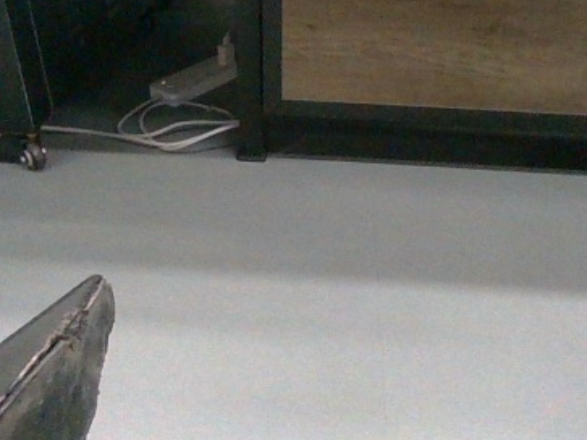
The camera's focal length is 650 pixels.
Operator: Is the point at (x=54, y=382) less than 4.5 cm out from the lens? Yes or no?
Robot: No.
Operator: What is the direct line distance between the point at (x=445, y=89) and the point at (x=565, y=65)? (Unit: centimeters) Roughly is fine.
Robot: Approximately 18 cm.
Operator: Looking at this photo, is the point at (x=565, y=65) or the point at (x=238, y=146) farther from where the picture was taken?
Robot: The point at (x=238, y=146).
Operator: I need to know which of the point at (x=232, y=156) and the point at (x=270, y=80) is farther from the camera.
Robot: The point at (x=232, y=156).
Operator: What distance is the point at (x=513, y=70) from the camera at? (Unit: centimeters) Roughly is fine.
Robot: Approximately 94 cm.
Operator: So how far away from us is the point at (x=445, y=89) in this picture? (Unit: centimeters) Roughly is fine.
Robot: Approximately 97 cm.
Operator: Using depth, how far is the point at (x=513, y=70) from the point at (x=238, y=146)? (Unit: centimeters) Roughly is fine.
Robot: Approximately 47 cm.
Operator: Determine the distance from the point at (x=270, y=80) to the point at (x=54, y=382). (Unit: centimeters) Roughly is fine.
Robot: Approximately 94 cm.
